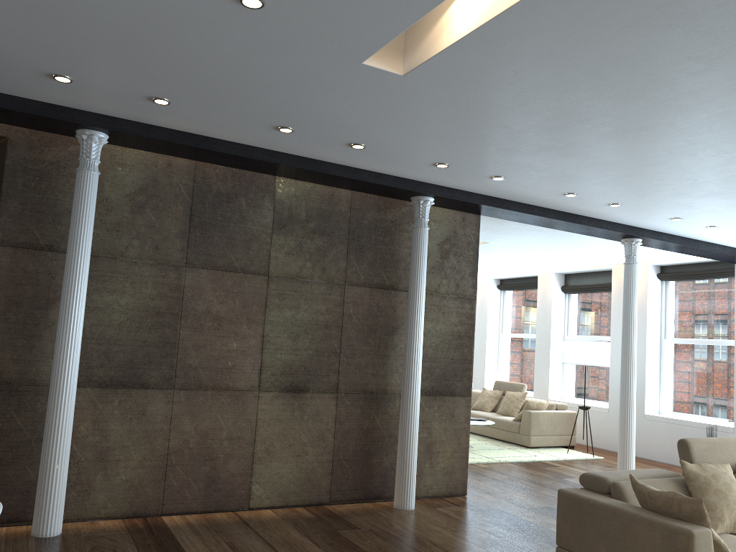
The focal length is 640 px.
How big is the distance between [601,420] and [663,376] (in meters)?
1.25

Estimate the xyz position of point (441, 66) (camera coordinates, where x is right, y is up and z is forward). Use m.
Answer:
(0.40, 1.14, 3.46)

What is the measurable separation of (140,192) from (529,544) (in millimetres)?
4152

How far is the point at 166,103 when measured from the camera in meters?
4.29

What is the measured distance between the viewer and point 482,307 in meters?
13.5

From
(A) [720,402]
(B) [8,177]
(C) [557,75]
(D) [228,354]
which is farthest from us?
(A) [720,402]

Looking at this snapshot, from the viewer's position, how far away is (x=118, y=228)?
5036 millimetres

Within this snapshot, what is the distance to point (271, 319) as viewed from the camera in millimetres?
5591

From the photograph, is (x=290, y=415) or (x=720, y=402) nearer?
(x=290, y=415)

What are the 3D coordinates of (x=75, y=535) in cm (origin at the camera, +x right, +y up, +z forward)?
(-206, -182, 449)

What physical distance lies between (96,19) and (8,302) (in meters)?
2.44

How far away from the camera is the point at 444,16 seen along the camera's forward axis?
3.29 meters

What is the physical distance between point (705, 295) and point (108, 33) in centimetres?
903

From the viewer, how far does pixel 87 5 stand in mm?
3056

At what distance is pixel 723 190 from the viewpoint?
554cm

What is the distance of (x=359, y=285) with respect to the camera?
603cm

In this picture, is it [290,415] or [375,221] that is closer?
[290,415]

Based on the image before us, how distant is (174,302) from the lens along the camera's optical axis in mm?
5206

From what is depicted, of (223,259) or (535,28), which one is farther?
(223,259)

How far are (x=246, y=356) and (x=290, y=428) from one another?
76 cm

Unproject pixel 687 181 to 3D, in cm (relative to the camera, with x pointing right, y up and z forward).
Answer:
(267, 79, 533)

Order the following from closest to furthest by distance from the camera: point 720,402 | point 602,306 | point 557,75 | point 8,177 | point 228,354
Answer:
point 557,75 < point 8,177 < point 228,354 < point 720,402 < point 602,306

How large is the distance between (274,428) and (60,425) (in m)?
1.74
